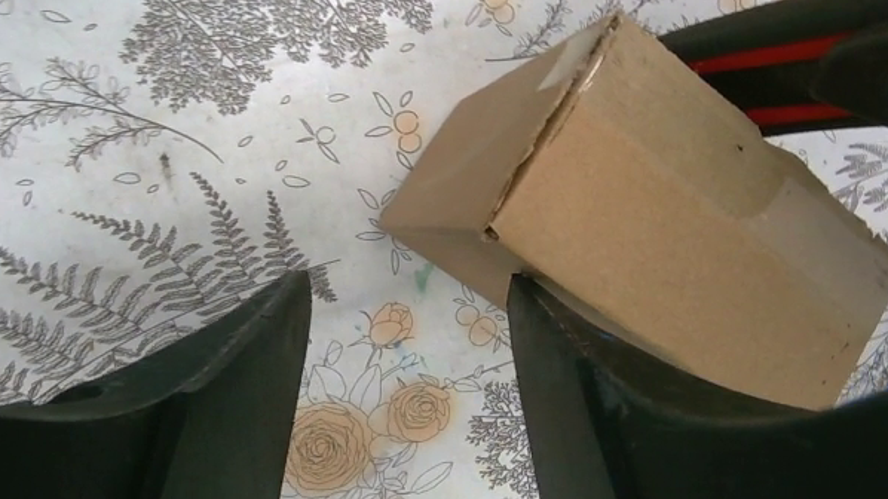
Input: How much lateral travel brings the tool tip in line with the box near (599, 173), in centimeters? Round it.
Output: right: 4 centimeters
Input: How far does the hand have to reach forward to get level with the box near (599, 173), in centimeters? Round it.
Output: approximately 1 centimeter
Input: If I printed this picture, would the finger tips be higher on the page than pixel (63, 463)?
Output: yes
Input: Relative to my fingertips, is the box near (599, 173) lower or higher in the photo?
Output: higher
